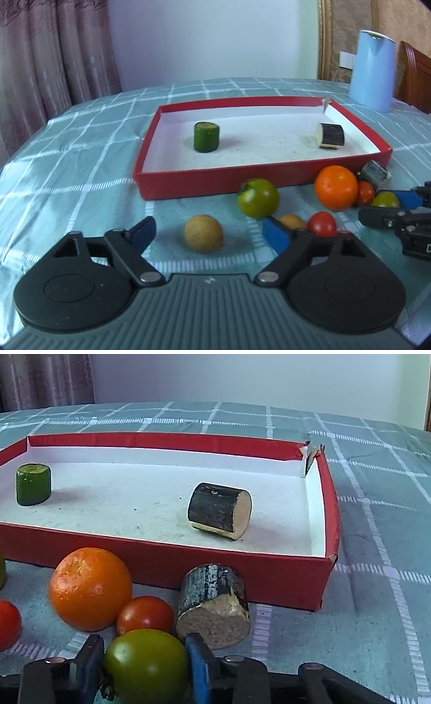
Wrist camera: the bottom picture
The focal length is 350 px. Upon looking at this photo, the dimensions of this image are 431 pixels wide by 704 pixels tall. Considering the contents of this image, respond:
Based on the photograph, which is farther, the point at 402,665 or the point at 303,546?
the point at 303,546

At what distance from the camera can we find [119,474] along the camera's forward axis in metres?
0.34

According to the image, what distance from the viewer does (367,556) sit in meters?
0.24

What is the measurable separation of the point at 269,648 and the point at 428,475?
0.36m

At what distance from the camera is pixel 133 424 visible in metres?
0.50

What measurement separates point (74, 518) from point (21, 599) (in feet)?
0.31

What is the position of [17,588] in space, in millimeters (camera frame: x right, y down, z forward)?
(-120, 36, 195)

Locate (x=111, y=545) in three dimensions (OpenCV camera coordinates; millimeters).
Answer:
(-56, 9, 189)

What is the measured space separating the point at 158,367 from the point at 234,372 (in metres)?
0.28

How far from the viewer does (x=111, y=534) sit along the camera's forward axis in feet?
0.82

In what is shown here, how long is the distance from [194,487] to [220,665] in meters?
0.23

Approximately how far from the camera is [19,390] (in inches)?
38.09

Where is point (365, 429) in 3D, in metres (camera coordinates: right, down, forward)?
(0.254, -0.165, 0.549)

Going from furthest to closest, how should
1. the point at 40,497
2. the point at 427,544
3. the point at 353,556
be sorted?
the point at 40,497, the point at 427,544, the point at 353,556

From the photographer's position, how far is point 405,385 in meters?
0.89

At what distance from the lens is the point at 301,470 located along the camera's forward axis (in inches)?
13.20

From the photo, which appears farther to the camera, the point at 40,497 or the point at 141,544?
the point at 40,497

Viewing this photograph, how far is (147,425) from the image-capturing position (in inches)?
19.61

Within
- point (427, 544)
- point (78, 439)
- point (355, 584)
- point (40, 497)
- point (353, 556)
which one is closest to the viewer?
point (355, 584)

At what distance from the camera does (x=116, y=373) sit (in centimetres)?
125.1

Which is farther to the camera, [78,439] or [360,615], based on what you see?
[78,439]

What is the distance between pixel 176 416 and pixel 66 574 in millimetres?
432

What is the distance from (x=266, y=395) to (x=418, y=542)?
3.076 ft
